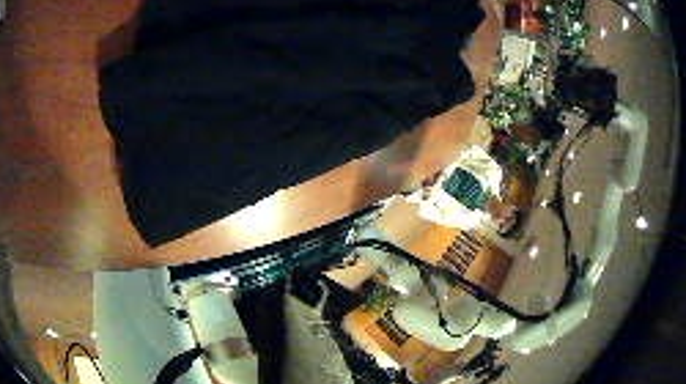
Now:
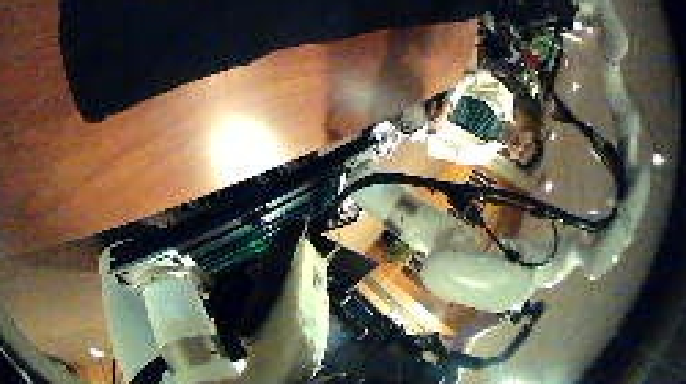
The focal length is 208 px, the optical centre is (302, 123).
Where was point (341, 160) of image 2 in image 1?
[351, 219]
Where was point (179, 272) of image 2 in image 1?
[222, 289]
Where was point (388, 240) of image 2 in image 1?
[370, 288]
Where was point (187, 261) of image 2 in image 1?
[231, 281]
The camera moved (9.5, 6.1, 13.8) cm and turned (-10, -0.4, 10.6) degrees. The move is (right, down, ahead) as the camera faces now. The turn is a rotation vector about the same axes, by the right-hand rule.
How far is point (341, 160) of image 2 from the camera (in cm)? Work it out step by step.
Same point in image 1: (351, 219)
Lens distortion: too large to triangulate
Depth ≈ 41.9 cm
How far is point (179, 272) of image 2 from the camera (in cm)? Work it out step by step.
Same point in image 1: (222, 289)
Lens distortion: too large to triangulate
Depth ≈ 25.2 cm
